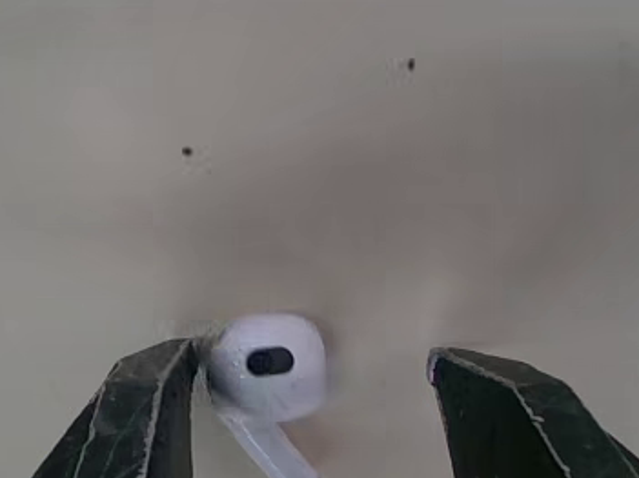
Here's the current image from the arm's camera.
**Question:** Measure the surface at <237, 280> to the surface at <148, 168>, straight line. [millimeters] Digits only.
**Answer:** 21

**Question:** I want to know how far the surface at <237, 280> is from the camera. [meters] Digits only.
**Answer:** 0.106

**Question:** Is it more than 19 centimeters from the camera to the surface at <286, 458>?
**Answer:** nope

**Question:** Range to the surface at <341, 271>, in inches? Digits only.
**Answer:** 4.2

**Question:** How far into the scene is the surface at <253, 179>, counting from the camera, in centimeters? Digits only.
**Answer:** 10.4

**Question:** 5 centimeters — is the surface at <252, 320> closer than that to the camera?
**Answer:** nope

